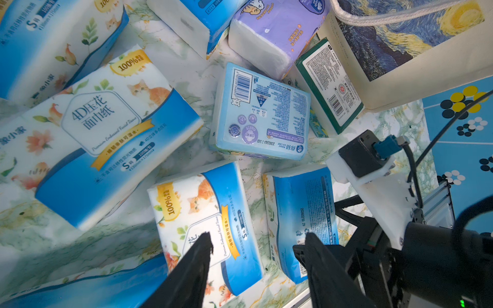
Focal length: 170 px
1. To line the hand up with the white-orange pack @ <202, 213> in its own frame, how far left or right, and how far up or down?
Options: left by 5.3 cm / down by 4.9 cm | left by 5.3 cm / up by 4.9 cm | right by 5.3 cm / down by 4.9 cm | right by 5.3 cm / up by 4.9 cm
left by 5.3 cm / down by 4.9 cm
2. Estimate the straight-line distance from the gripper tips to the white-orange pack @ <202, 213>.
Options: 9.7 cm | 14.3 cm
9.7 cm
